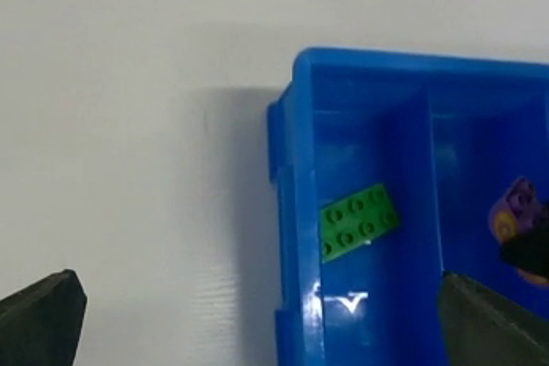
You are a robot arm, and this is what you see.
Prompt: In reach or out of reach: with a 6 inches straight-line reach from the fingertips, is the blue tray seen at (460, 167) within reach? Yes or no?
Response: No.

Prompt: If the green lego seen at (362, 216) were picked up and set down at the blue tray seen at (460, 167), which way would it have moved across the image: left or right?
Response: Right.

